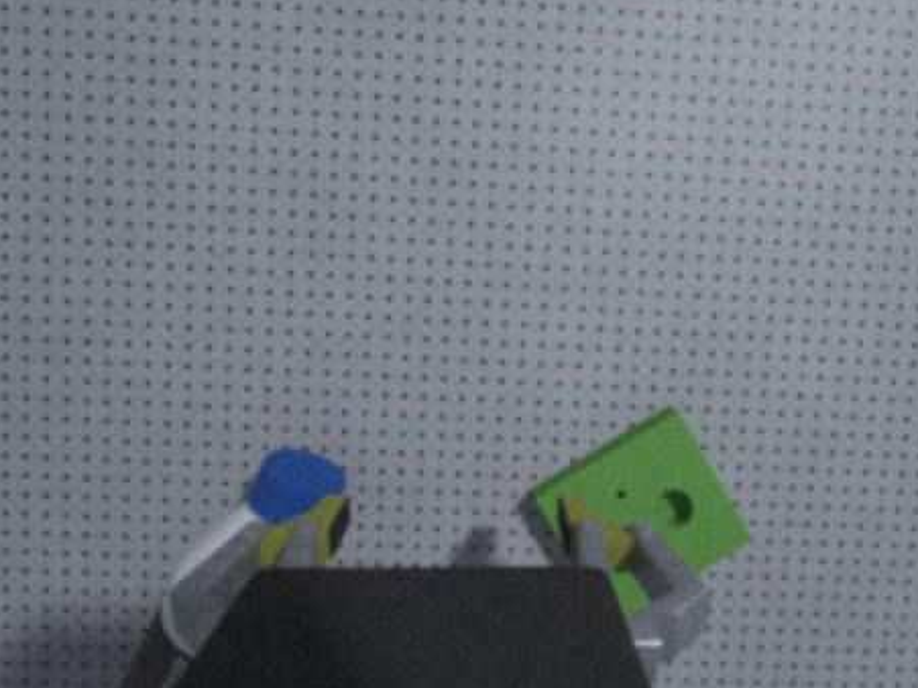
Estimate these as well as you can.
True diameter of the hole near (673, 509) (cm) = 1.6 cm
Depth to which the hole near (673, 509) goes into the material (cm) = 0.7 cm
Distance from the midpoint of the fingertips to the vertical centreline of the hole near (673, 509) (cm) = 8.9 cm
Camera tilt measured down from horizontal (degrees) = 85 degrees
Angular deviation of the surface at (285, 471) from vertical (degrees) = 0 degrees
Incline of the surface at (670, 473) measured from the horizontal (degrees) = 0 degrees
